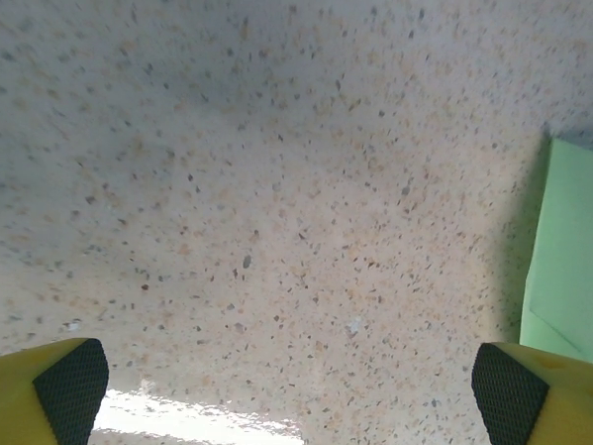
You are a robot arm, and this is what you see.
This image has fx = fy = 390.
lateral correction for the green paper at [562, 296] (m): 0.171 right
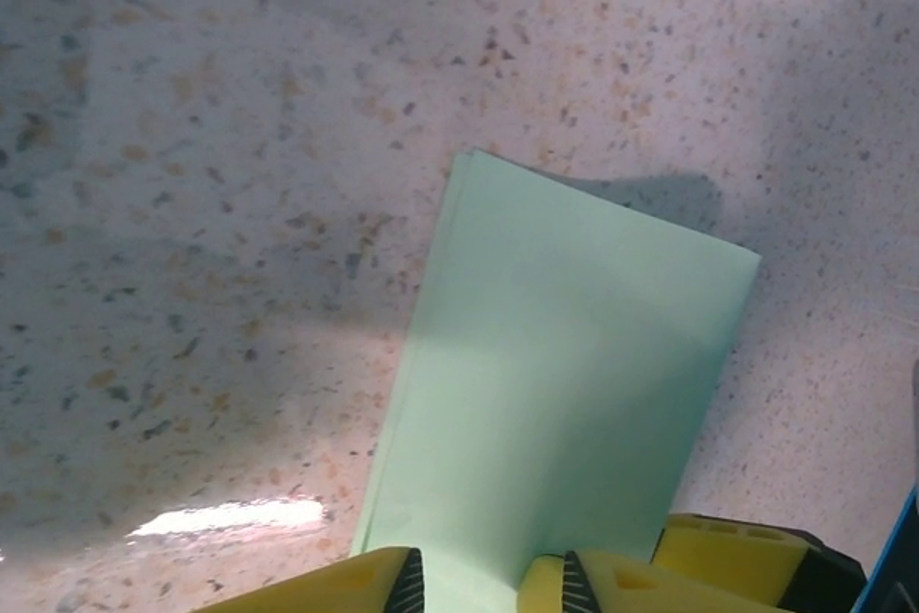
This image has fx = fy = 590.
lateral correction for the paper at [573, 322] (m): 0.018 right
